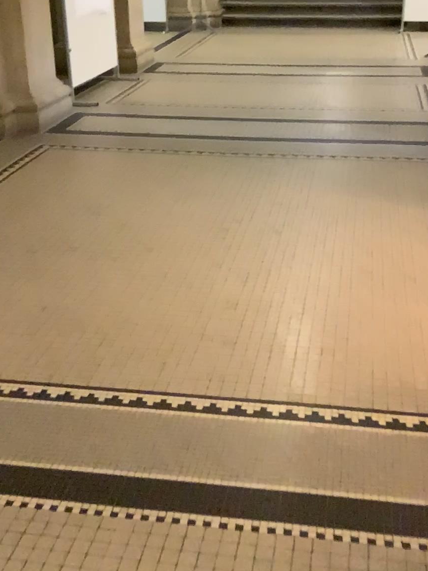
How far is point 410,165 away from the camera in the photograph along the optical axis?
15.6ft

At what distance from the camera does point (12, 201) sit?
4.32m

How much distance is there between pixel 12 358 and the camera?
110 inches

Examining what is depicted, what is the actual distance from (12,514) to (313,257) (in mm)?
1884

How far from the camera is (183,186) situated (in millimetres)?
4479

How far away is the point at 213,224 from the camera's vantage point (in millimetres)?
3941

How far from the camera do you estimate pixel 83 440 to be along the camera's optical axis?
7.72ft

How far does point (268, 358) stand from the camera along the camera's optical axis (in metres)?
2.77

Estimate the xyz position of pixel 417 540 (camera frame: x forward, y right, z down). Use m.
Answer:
(1.94, 0.49, 0.61)

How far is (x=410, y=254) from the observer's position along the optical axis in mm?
3539

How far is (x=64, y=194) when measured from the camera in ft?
14.5

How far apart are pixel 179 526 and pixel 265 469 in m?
0.31

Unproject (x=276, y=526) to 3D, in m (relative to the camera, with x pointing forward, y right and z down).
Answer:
(2.00, 0.15, 0.59)

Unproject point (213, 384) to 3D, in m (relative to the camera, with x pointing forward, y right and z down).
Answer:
(2.63, 0.00, 0.32)
